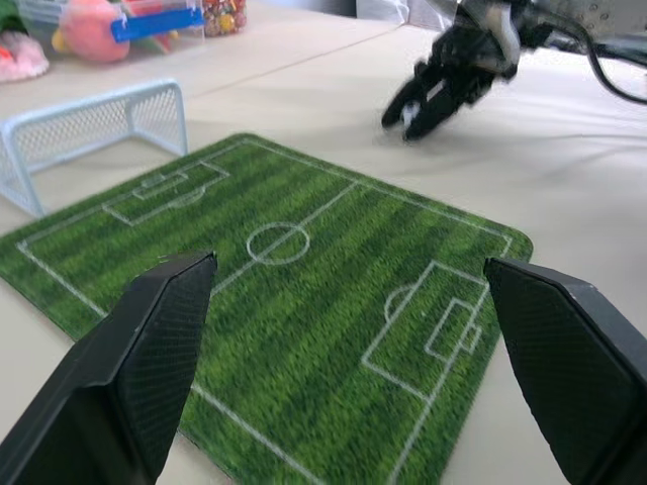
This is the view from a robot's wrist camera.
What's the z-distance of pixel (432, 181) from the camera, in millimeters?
I'd say 286 mm.
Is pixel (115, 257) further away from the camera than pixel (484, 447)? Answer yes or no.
Yes.
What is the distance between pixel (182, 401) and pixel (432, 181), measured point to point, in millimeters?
Looks like 244 mm.
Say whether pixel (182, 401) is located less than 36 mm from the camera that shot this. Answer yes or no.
No.
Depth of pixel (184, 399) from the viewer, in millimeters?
Pixel (184, 399) sits about 81 mm away.
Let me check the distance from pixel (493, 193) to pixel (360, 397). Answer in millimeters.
Estimated: 188 mm.
